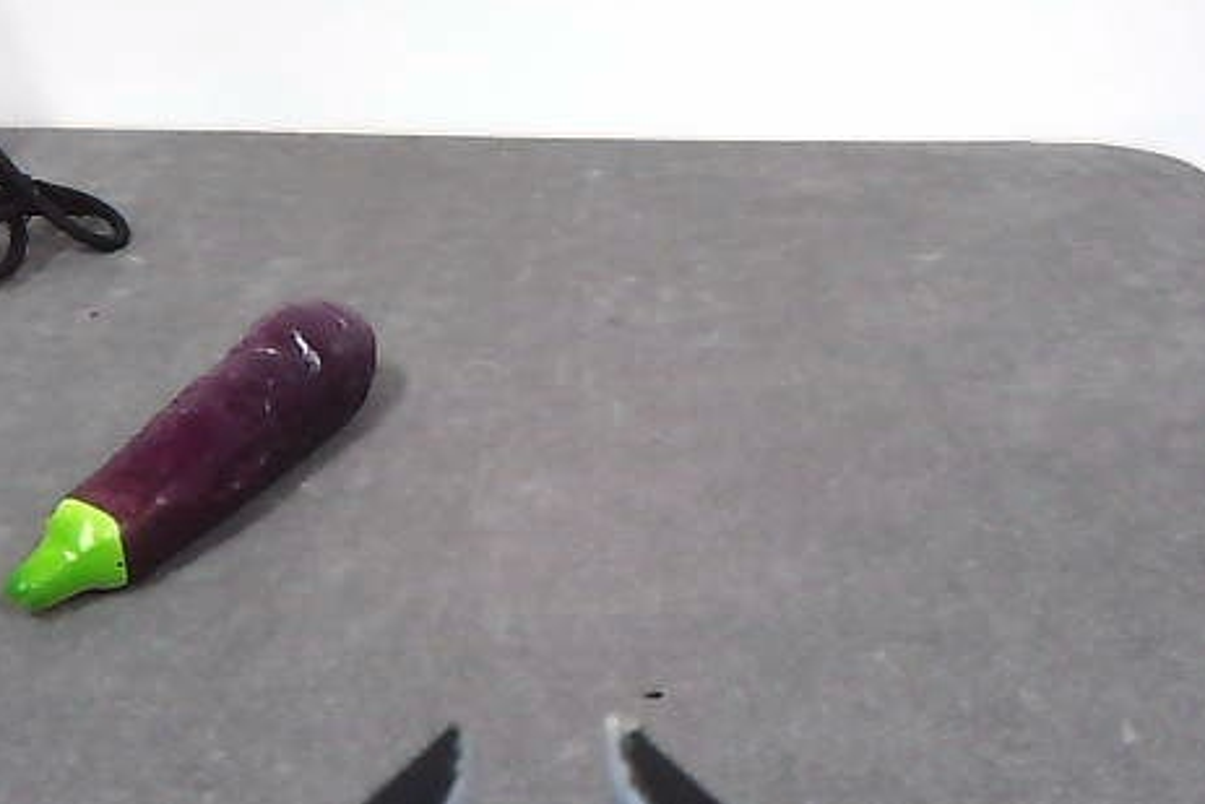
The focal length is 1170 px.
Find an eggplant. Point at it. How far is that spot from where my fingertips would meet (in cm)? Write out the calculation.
Where the fingertips would meet: at (550, 753), depth ≈ 13.4 cm
Eggplant: at (290, 386), depth ≈ 38.6 cm
Forward = object depth - fingertip depth = 38.6 - 13.4 = 25.2 cm
Right of the fingertips ≈ -8.6 cm
Down from the fingertips ≈ -7.2 cm
Straight-line distance = √(forward² + right² + down²) = √(25.2² + (-8.6)² + (-7.2)²) = 27.6 cm
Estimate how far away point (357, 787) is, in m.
0.282
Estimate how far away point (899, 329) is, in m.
0.513
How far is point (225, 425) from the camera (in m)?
0.366
